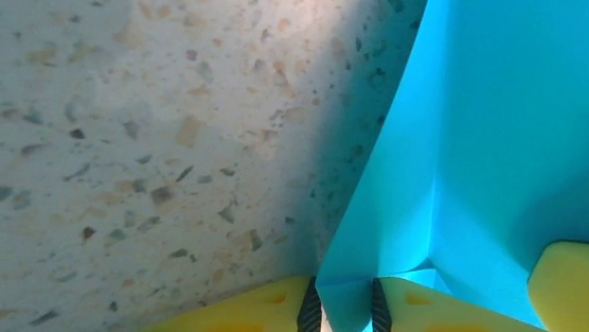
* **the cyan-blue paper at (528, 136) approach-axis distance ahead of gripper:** 2 cm
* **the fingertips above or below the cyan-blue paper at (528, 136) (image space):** Below
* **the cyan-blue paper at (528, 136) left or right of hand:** Right
